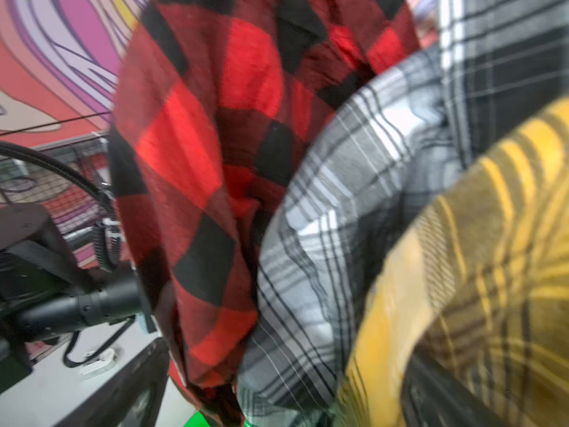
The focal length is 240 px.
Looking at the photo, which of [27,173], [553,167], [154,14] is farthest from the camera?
[27,173]

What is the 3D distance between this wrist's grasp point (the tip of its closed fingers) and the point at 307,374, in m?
0.103

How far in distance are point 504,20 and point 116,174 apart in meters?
0.183

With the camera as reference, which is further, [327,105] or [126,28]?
[126,28]

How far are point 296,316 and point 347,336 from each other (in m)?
0.037

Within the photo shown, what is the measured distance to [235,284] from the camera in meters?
0.146

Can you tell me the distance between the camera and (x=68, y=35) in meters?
0.410

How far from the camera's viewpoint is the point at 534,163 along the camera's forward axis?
0.230 ft

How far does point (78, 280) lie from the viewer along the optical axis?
226mm

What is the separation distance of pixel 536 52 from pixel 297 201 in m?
0.123

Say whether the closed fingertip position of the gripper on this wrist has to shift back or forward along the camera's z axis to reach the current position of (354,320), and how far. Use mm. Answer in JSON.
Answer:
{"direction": "forward", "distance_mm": 63}

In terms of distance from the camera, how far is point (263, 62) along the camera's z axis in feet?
0.428

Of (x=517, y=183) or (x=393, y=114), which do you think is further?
(x=393, y=114)

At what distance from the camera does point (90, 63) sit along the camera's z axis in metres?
0.445

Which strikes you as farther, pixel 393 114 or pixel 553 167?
pixel 393 114

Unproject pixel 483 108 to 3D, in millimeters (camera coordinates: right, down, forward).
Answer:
(99, -49, 119)

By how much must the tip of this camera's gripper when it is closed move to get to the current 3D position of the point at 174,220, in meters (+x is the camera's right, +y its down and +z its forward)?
(-0.051, -0.047, 0.015)

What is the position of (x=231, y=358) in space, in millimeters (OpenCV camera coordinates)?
(-39, 100, 177)

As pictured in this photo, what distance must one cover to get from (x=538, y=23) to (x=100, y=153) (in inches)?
24.50

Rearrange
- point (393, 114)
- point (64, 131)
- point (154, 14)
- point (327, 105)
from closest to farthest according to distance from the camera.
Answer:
1. point (154, 14)
2. point (393, 114)
3. point (327, 105)
4. point (64, 131)

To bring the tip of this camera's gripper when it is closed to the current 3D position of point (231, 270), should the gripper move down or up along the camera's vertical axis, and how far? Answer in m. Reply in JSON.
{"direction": "up", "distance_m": 0.019}

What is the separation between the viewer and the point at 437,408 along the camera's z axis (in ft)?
0.245

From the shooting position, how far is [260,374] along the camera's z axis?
18.2 centimetres

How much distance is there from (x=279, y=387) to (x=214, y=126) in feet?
0.577

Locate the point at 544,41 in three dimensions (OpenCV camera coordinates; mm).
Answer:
(105, -65, 96)

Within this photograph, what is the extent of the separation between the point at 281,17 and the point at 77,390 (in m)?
0.691

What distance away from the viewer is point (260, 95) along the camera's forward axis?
0.143 m
